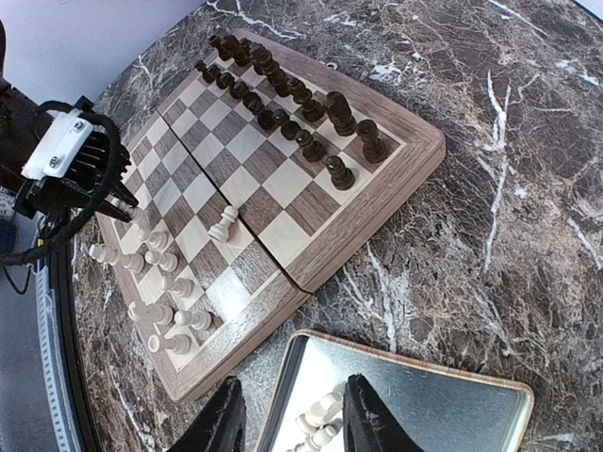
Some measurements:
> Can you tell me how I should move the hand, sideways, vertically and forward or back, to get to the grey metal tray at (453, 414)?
Go 10.1 centimeters right, 9.1 centimeters down and 3.4 centimeters forward.
